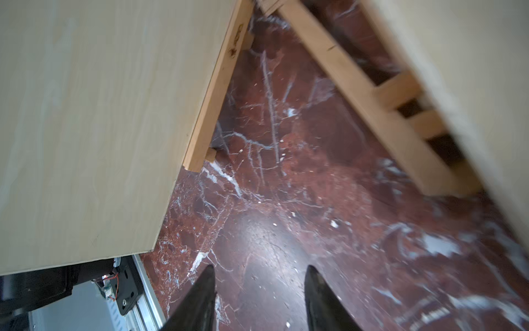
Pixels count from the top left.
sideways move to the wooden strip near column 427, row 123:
122 millimeters to the right
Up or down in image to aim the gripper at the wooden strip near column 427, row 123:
up
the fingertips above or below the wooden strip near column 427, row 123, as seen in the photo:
below
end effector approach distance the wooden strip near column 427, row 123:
72 millimeters
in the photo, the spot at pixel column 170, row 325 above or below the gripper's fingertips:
below
